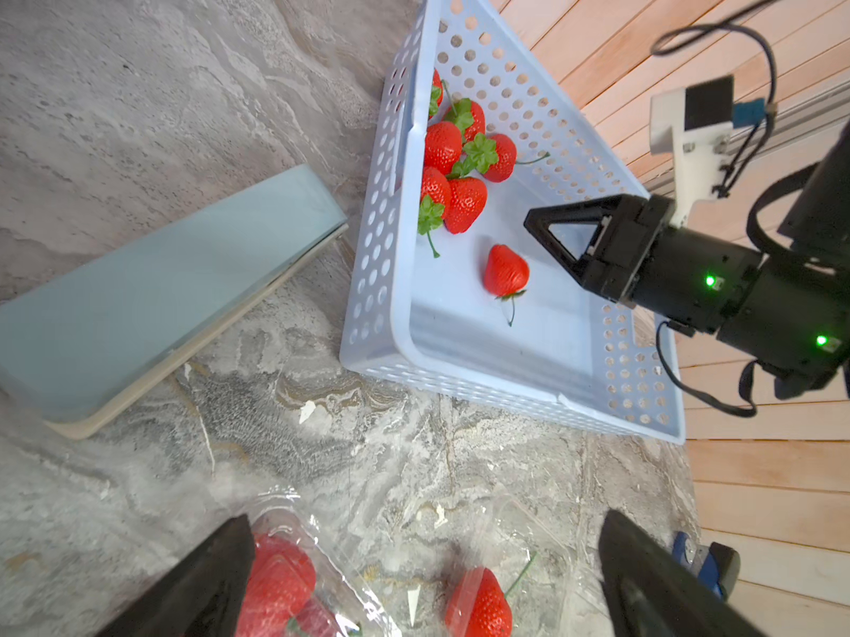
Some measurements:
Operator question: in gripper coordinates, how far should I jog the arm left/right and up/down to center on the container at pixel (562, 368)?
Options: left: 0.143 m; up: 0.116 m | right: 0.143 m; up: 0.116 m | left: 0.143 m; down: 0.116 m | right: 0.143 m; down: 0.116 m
right: 0.143 m; down: 0.116 m
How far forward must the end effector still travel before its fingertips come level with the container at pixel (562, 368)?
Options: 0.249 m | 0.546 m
0.249 m
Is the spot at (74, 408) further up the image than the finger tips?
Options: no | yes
yes
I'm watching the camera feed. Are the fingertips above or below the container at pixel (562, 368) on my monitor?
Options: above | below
below
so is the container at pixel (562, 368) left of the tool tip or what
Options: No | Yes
No
